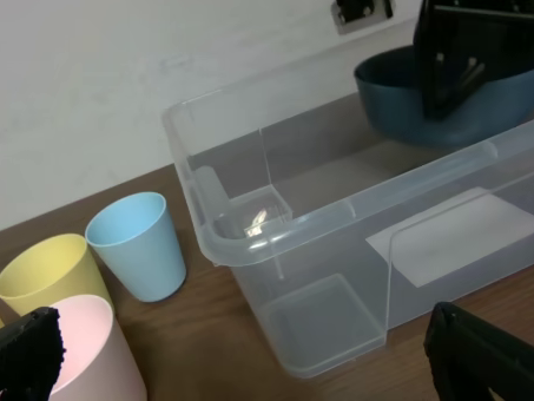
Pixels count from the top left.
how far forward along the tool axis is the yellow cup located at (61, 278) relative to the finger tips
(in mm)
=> 162 millimetres.
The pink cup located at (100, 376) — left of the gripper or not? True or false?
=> True.
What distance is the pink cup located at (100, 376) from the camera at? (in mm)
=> I'd say 219 millimetres.
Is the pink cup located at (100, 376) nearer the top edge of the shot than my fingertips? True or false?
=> False.
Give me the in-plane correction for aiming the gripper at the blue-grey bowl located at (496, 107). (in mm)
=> Roughly 201 millimetres right and 0 millimetres up.
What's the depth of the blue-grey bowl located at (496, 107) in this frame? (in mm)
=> Around 292 millimetres.
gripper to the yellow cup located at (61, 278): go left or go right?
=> Left for the yellow cup located at (61, 278).
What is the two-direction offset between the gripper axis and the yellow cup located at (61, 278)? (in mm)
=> It's 134 millimetres left and 118 millimetres down in the gripper's frame.
